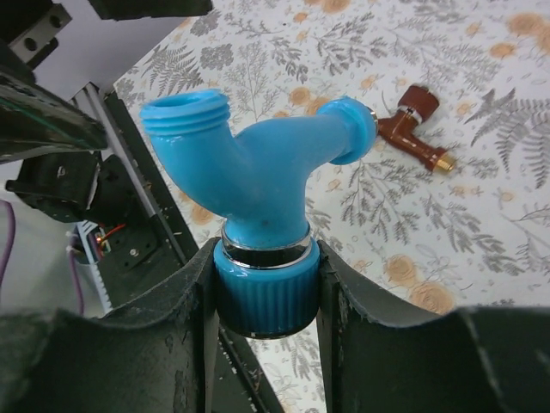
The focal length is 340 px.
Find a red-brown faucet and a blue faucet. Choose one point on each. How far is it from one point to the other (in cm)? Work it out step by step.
Red-brown faucet: pixel (417, 105), depth ≈ 35.4 cm
Blue faucet: pixel (247, 178), depth ≈ 8.7 cm
Difference in the image plane ≈ 18.8 cm
Depth difference = 35.4 - 8.7 = 26.7 cm
Distance = √(difference in the image plane² + depth difference²) = √(18.8² + 26.7²) = 32.7 cm
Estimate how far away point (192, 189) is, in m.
0.082
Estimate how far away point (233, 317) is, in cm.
11.0
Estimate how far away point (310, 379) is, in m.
0.335
